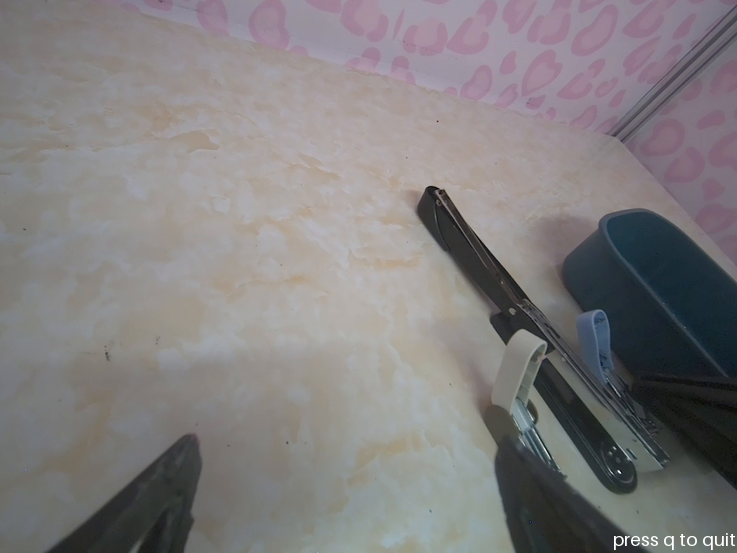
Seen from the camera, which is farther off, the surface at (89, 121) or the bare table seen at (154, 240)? The surface at (89, 121)
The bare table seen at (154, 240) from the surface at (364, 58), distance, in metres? 0.448 metres
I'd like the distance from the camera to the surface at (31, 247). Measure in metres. 0.187 metres
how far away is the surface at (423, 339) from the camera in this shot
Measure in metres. 0.263 metres
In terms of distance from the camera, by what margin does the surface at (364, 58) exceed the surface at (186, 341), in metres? 0.314 metres
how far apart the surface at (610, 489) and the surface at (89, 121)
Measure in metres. 0.512 metres
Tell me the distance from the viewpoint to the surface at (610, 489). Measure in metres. 0.250 metres
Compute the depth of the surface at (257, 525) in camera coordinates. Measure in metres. 0.161 metres
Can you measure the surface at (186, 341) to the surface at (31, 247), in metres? 0.119 metres
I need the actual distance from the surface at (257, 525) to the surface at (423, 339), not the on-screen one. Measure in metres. 0.163 metres
